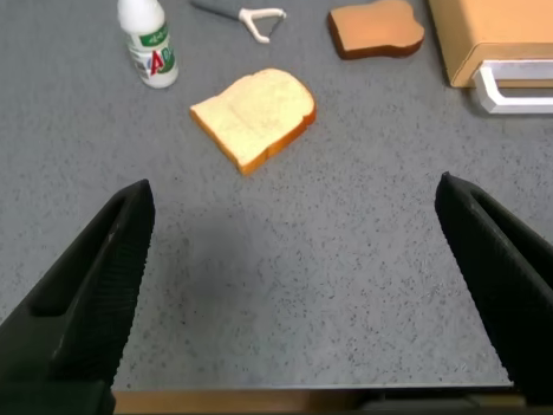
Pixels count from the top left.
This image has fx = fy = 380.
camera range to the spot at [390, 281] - 0.401 m
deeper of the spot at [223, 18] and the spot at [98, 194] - the spot at [223, 18]
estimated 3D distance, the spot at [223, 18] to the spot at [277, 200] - 0.301 m
